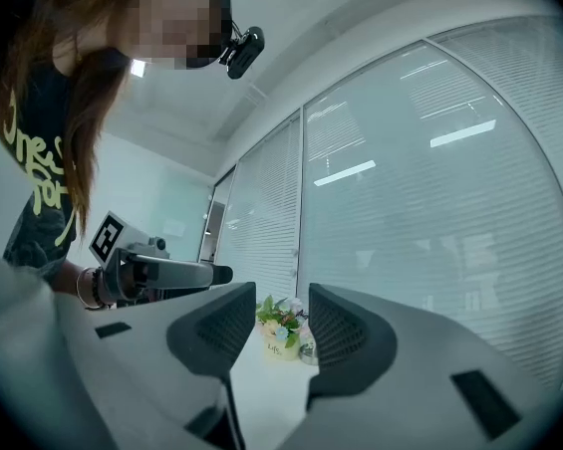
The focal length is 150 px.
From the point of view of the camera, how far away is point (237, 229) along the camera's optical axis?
4.270 ft

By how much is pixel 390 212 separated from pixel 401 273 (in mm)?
212

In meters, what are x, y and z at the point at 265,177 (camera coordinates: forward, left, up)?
(1.189, 0.132, 0.387)

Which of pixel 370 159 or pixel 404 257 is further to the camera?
pixel 370 159

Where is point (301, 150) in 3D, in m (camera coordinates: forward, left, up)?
(0.904, -0.129, 0.484)

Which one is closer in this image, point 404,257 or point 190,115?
point 404,257

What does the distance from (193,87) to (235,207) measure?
86.58 inches

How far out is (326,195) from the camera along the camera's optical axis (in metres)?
0.696

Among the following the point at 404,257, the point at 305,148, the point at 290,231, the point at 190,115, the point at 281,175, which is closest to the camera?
the point at 404,257

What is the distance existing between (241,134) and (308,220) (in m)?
2.112

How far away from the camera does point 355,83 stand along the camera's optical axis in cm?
68.0

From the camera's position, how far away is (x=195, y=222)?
216.1 cm

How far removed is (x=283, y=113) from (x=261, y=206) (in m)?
0.974

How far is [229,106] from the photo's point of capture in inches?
75.30

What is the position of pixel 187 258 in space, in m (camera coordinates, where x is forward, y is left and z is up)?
(1.987, 1.357, -0.503)

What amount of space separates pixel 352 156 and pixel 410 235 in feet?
1.430

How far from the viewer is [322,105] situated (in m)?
0.877

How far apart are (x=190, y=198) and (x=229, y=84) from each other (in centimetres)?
185.8

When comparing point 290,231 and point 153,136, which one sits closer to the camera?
point 290,231

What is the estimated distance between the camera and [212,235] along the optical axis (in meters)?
2.339

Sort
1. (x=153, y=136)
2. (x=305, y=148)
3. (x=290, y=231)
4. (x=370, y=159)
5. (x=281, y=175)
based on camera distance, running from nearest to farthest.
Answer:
1. (x=370, y=159)
2. (x=290, y=231)
3. (x=305, y=148)
4. (x=281, y=175)
5. (x=153, y=136)

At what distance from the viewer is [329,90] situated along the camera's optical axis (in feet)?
2.799

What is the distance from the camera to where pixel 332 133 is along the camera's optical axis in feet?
2.466
